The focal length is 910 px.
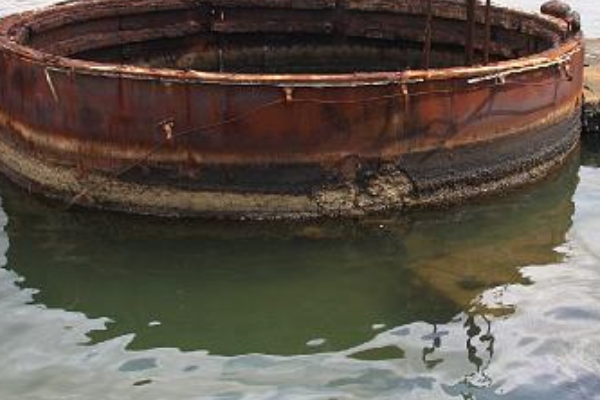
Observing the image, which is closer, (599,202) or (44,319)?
(44,319)

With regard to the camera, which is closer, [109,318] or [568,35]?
[109,318]

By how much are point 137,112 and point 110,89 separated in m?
0.44

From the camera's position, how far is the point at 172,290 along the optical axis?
10.5 metres

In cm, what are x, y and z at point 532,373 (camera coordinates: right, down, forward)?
(218, 163, 845)

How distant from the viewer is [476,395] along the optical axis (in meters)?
8.21

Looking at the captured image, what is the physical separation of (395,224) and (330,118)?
5.35 feet

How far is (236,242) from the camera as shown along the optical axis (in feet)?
37.5

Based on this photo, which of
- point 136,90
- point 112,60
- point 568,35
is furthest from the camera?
point 112,60

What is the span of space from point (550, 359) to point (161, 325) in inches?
157

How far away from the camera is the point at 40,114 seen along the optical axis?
12475 millimetres

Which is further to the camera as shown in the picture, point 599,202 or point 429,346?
point 599,202

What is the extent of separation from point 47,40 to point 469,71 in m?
7.90

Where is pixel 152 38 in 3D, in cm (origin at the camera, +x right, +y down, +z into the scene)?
(-281, -311, 1796)

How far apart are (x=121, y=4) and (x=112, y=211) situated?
667 cm

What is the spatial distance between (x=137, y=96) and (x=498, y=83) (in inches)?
185

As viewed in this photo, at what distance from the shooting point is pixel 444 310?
9792mm

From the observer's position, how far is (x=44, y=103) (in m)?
12.3

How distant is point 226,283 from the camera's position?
34.5 feet

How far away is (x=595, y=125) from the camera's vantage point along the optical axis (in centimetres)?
1598

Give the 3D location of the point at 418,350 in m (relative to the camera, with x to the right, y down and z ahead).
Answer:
(1.18, 1.48, 9.01)

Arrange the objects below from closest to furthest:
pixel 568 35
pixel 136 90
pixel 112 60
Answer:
1. pixel 136 90
2. pixel 568 35
3. pixel 112 60

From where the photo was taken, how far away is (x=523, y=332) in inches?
363
